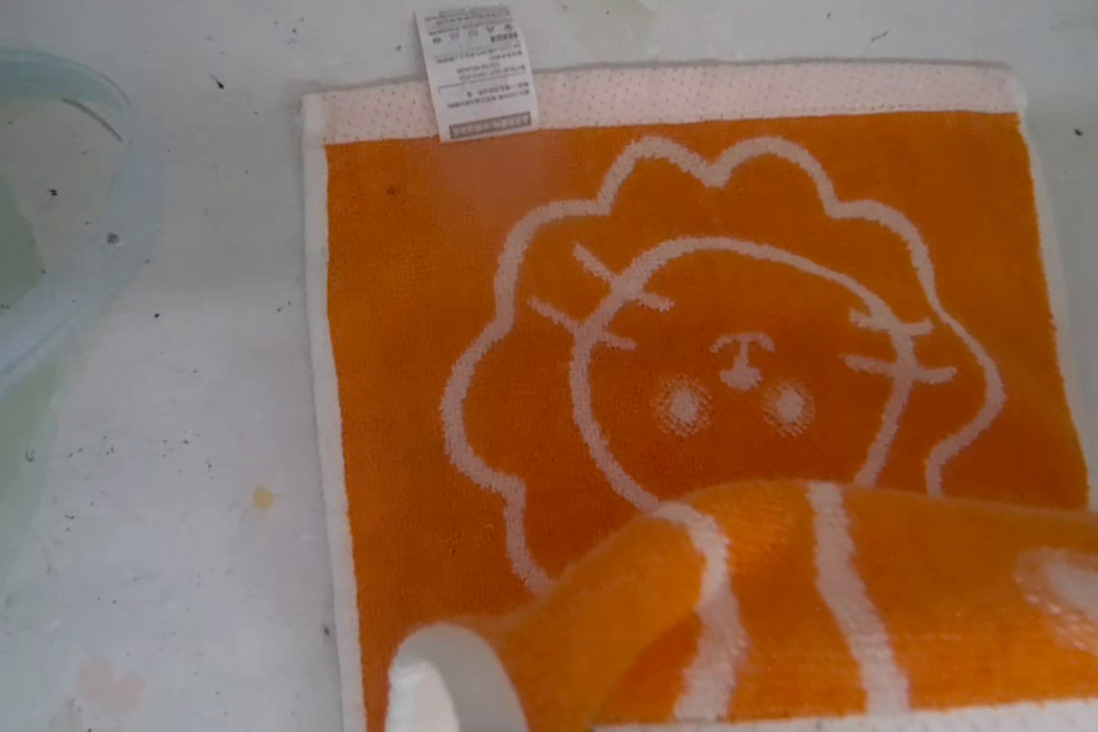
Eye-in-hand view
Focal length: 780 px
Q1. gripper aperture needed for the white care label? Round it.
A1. 0.03 metres

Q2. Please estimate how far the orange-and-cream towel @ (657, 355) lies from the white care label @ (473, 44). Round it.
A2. 0.10 metres

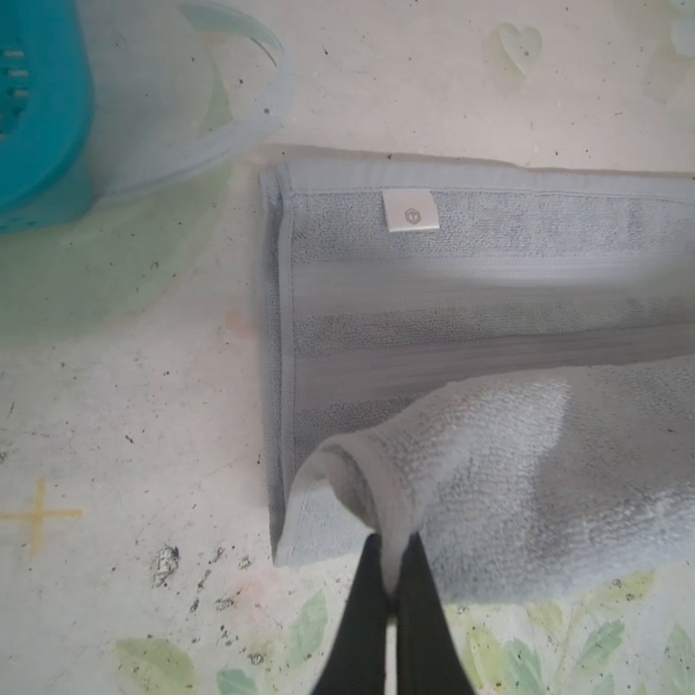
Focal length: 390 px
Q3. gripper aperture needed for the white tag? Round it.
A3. 0.03 metres

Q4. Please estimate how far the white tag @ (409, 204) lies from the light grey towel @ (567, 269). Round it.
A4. 0.12 metres

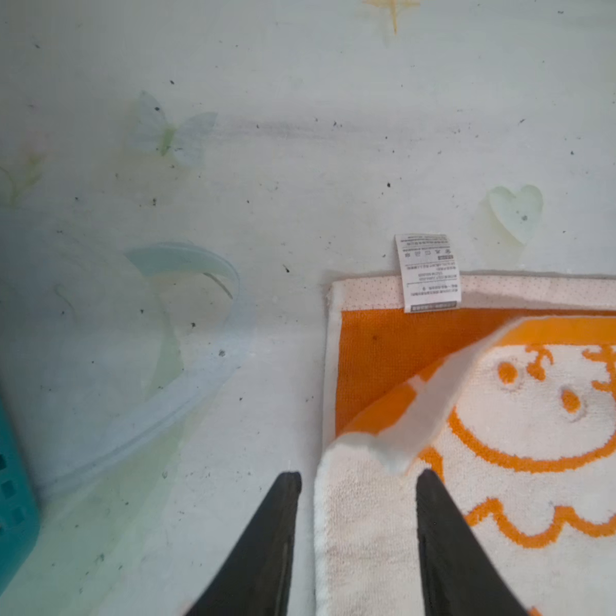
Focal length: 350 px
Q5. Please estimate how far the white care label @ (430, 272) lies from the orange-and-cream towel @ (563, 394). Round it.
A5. 0.10 metres

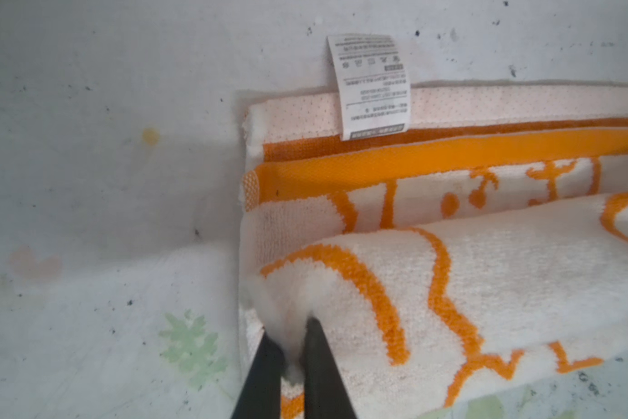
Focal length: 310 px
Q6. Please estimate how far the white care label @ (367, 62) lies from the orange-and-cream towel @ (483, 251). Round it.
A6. 0.08 metres

